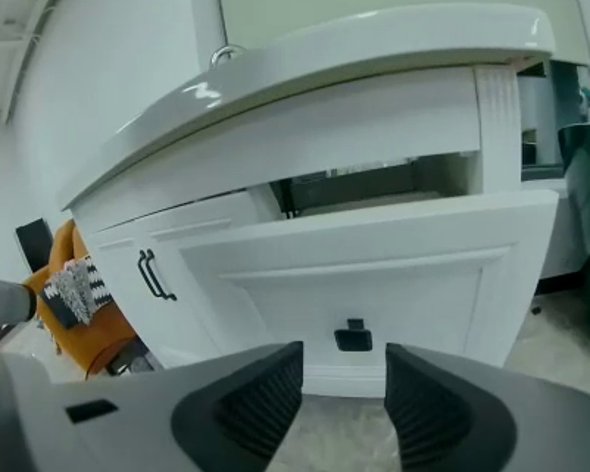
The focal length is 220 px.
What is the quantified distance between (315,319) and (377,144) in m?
0.188

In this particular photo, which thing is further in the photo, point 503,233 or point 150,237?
point 150,237

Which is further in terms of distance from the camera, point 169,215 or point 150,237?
point 150,237

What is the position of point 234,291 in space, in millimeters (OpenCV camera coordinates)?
(-55, 50, 199)

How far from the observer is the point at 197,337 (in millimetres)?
528

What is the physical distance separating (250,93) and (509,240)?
0.255 m

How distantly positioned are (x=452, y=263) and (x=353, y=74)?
0.646 feet

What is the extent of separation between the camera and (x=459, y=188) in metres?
0.255

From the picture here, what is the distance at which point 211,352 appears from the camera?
1.782ft

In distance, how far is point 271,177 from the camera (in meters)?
0.278

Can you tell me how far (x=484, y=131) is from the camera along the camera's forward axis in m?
0.166

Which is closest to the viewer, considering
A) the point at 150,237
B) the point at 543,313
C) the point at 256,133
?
the point at 256,133

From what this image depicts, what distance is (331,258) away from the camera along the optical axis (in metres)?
0.145

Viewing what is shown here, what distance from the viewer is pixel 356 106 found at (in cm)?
20.8

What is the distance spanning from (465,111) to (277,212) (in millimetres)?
283

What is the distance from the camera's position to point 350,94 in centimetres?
20.5

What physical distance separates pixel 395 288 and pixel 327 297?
53 mm

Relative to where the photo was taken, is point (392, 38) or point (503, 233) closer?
point (503, 233)

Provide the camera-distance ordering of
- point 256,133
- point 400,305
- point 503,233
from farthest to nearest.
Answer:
point 256,133
point 400,305
point 503,233

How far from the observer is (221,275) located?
0.188 m

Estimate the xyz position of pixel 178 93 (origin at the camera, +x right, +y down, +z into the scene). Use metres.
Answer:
(-0.143, -0.165, 0.232)

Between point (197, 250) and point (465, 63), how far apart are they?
303 millimetres

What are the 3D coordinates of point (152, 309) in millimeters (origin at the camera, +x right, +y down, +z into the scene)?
(-388, 192, 553)
